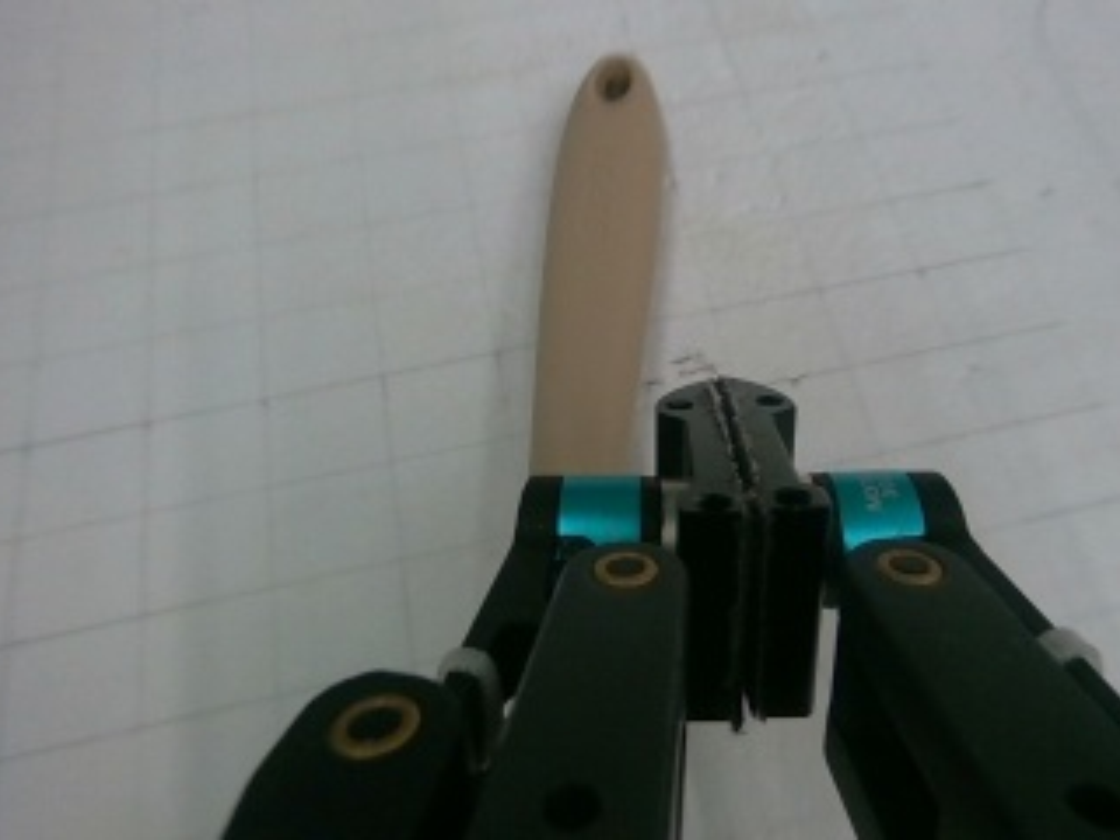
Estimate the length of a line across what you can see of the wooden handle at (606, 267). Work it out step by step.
Real size: about 2.2 cm
Edge pixels: (547, 261), (652, 273)
Size in the image = sqrt((652 - 547)^2 + (273 - 261)^2) = 106 px
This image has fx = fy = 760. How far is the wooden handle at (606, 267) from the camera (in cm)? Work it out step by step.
Depth = focal length * real size / size in the image = 760 * 2.2 / 106 = 15.8 cm
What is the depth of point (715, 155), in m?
0.18
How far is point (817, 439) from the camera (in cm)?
15.3
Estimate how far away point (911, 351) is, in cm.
16.1
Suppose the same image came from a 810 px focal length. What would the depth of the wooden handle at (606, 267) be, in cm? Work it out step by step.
Depth = focal length * real size / size in the image = 810 * 2.2 / 106 = 16.8 cm
